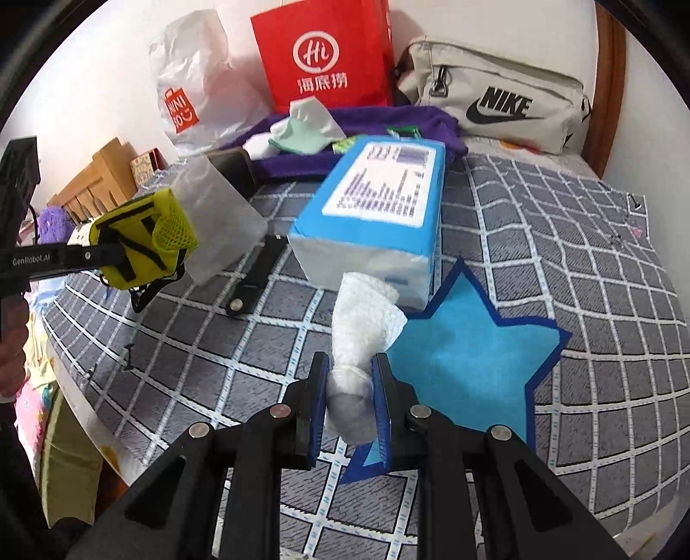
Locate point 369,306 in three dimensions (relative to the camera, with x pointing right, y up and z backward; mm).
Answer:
(9, -6, -130)

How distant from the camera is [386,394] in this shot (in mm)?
84

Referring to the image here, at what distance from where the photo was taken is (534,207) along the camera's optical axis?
228 millimetres

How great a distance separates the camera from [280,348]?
171mm

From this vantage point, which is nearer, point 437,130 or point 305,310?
point 305,310

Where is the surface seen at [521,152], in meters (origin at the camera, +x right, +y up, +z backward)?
(0.277, 0.229, -0.322)

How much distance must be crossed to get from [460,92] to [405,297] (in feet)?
1.253

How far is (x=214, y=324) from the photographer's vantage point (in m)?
0.190

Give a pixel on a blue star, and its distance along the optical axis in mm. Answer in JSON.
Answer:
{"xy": [470, 362], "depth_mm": 147}

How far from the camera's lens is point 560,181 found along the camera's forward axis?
26.8 cm

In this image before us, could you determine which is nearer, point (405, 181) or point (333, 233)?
point (333, 233)

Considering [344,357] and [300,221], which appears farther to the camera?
[300,221]

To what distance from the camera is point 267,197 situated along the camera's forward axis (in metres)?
0.289

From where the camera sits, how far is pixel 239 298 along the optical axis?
0.663 ft

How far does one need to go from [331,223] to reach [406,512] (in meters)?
0.170

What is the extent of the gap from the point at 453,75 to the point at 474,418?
1.537 ft

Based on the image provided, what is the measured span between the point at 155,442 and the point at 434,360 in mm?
205

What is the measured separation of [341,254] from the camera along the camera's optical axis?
0.157 m
